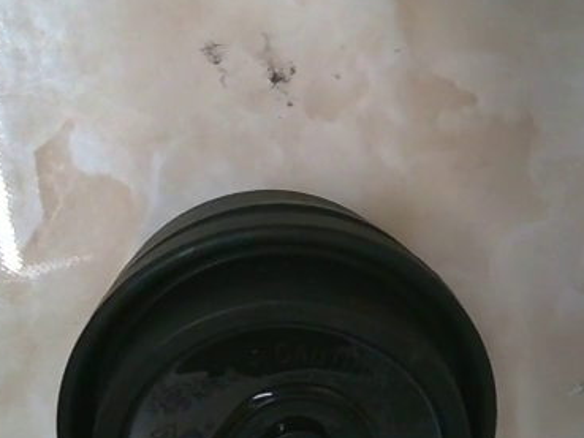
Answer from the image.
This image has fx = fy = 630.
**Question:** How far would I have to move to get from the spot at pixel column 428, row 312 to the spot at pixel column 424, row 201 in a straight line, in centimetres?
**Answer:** 4.7 centimetres

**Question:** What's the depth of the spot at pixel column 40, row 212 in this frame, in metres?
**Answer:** 0.160 metres

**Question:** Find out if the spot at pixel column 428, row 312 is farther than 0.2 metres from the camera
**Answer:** no

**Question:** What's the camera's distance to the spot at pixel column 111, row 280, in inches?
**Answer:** 6.5 inches

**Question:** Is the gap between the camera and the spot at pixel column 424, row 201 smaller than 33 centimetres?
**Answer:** yes

